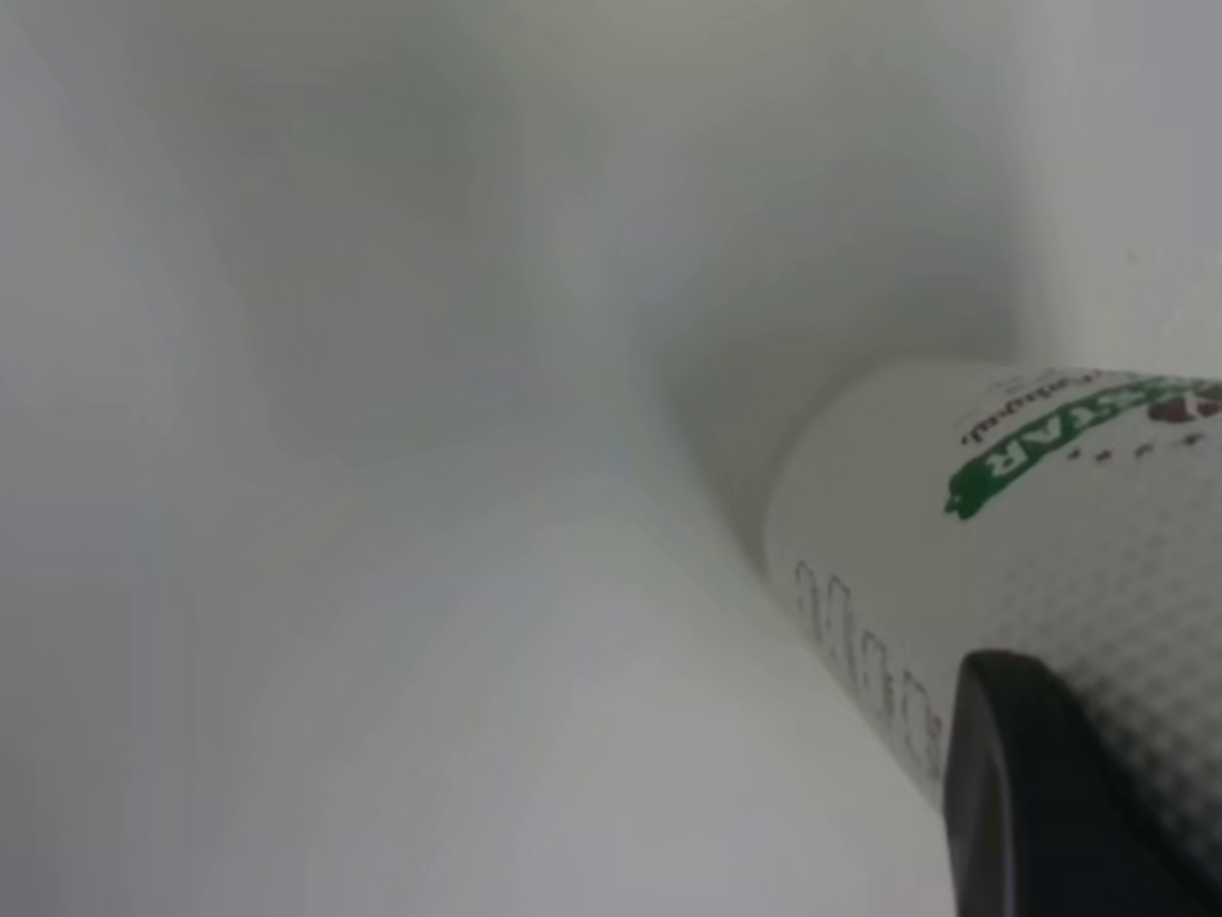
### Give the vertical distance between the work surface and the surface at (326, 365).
0.0 centimeters.

